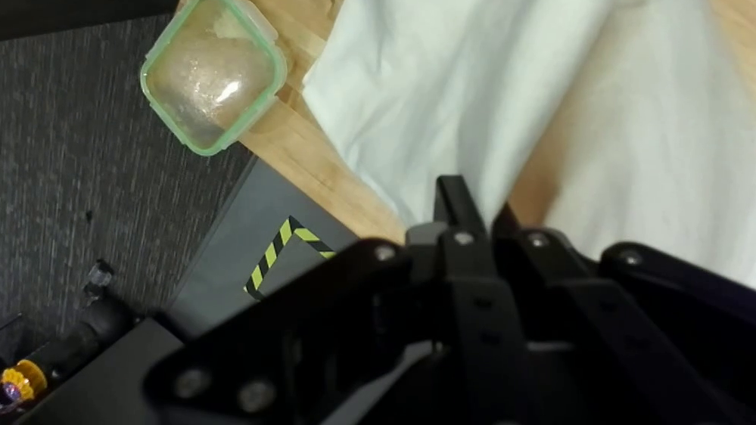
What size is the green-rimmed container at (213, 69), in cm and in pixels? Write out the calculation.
Actual size ≈ 16.0 cm
Edge pixels: (168, 24), (260, 116)
Apparent size = √((260 − 168)² + (116 − 24)²) = 130 px
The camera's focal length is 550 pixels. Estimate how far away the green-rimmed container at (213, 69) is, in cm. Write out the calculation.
Depth = focal length × actual size / apparent size = 550 × 16.0 / 130 = 67.7 cm
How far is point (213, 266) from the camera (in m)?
2.365
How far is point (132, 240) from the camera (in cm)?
251.8
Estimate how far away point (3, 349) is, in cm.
309.0
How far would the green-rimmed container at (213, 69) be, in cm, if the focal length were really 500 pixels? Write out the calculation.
Depth = focal length × actual size / apparent size = 500 × 16.0 / 130 = 61.5 cm
